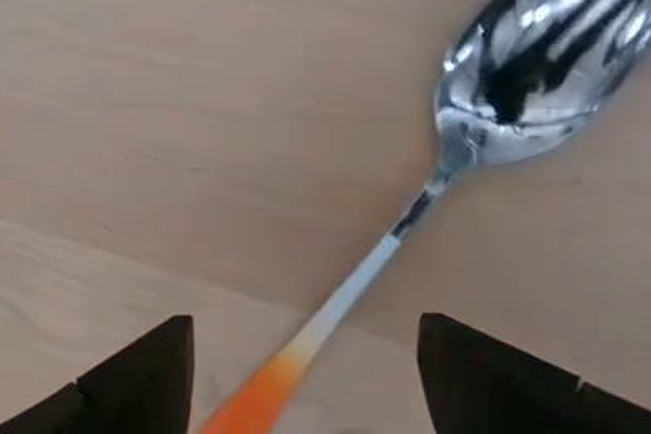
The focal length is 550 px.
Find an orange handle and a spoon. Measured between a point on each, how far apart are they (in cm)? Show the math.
Orange handle: pixel (236, 431), depth ≈ 19.9 cm
Spoon: pixel (549, 47), depth ≈ 14.0 cm
Gap in the image plane ≈ 14.6 cm
Depth gap = 19.9 − 14.0 = 5.9 cm
Total distance = √(gap in the image plane² + depth gap²) = √(14.6² + 5.9²) = 15.7 cm
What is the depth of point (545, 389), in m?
0.072
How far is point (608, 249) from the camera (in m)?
0.159
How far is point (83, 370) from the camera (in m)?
0.207
